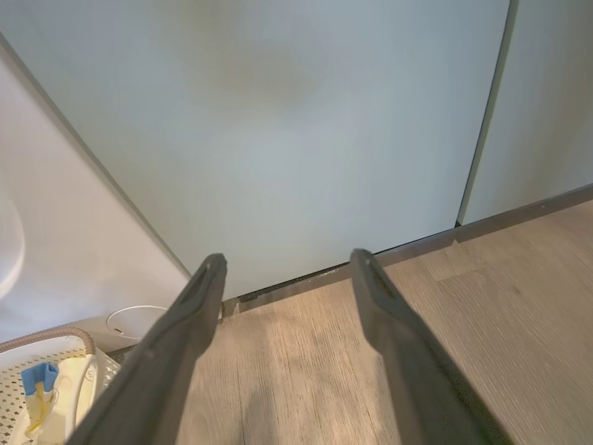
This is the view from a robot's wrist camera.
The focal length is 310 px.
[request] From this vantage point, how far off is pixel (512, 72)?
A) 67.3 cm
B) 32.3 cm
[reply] B) 32.3 cm
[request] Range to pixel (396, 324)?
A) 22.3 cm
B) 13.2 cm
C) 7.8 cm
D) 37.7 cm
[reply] C) 7.8 cm
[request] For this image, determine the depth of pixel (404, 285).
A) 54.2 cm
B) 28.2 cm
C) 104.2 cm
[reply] A) 54.2 cm
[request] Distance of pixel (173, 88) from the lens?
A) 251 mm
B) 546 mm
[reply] A) 251 mm
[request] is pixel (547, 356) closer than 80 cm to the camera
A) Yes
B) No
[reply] A) Yes
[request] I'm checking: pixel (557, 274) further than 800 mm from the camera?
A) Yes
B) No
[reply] B) No
